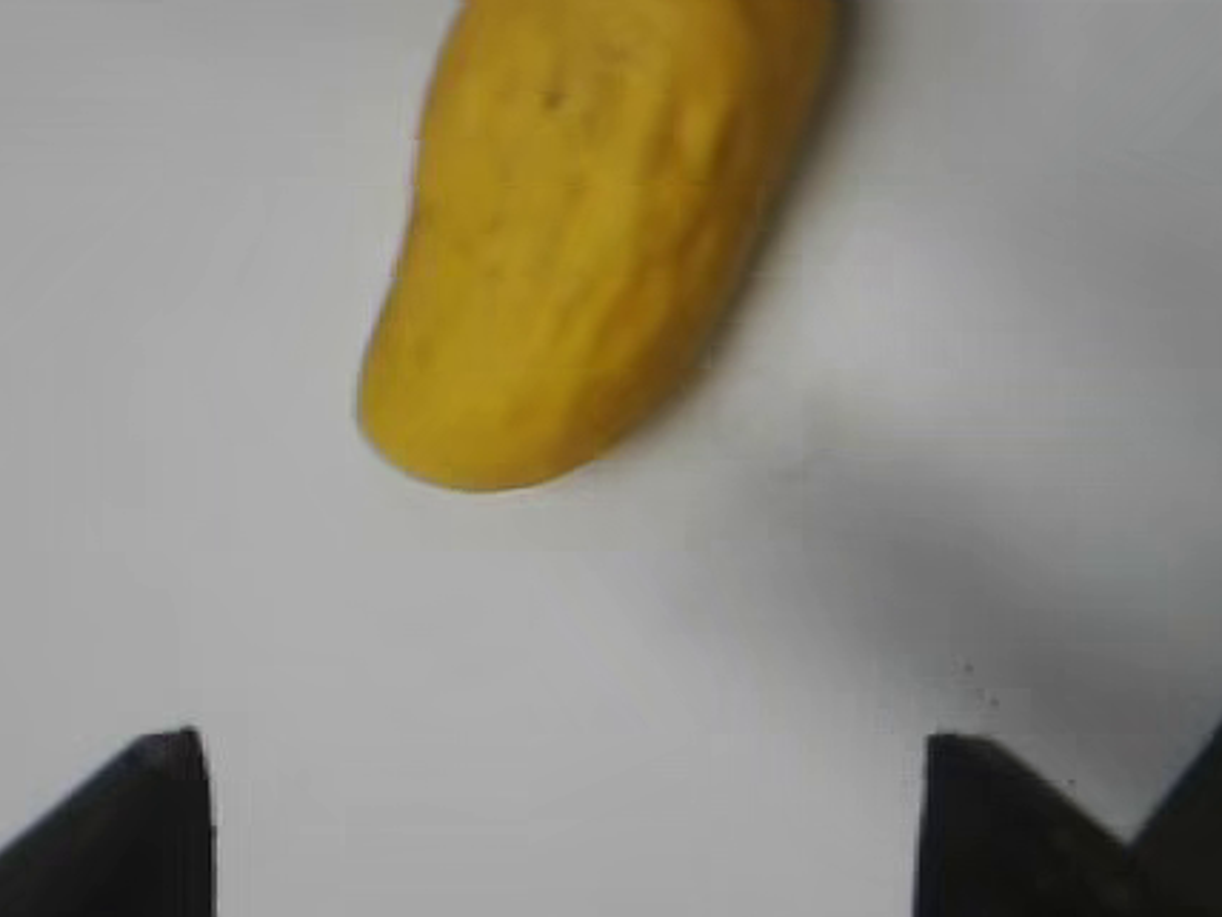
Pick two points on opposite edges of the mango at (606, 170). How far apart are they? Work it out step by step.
Actual size ≈ 6.4 cm
Opposite edges: (427, 97), (765, 236)
Apparent size = √((765 − 427)² + (236 − 97)²) = 365 px
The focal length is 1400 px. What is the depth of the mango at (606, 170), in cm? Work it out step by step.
Distance from the camera = focal length × actual size ÷ apparent size = 1400 × 6.4 ÷ 365 = 24.5 cm
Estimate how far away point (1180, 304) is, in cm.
25.6
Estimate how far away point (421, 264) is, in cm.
24.9
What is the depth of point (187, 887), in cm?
11.1
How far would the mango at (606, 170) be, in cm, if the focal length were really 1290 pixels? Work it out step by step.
Distance from the camera = focal length × actual size ÷ apparent size = 1290 × 6.4 ÷ 365 = 22.6 cm
